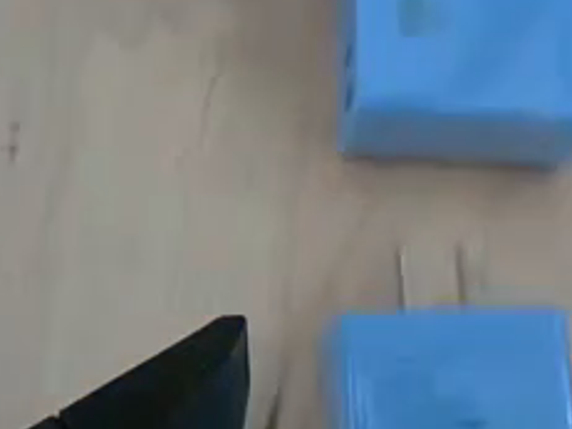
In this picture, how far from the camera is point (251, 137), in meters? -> around 0.183m
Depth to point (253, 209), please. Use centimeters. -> around 17.7cm
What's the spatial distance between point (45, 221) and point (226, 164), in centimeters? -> around 4.0cm
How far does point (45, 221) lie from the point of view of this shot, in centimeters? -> around 17.2cm
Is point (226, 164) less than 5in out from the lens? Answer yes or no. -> no
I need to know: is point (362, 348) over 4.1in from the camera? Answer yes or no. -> yes
